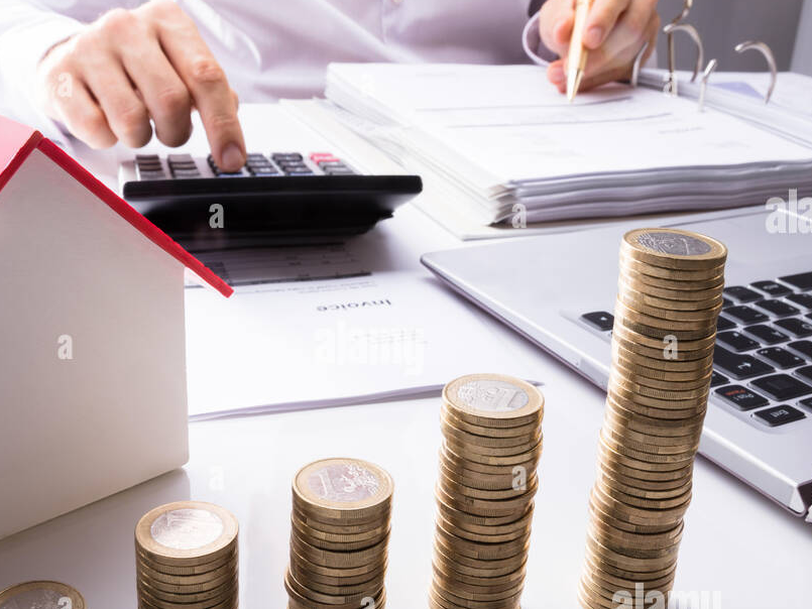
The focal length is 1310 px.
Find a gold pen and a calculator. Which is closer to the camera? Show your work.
Gold pen: pixel (582, 21), depth ≈ 72.0 cm
Calculator: pixel (260, 198), depth ≈ 52.6 cm
Comparison: 52.6 < 72.0
Closer to the camera: calculator
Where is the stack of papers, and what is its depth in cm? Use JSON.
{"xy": [561, 143], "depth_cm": 63.5}
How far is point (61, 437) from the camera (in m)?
0.40
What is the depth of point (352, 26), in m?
0.88
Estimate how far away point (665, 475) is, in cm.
36.3
